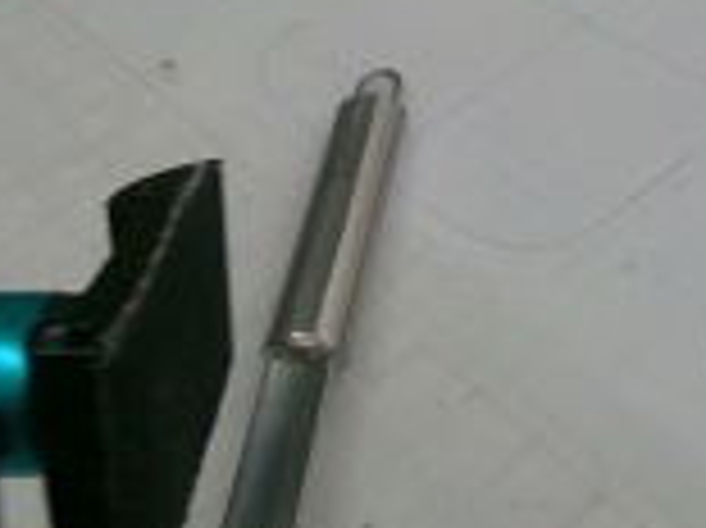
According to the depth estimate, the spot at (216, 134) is 32.0 cm from the camera.
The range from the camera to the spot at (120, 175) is 31.2 cm.
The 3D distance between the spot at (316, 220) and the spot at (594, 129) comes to 9.4 cm.
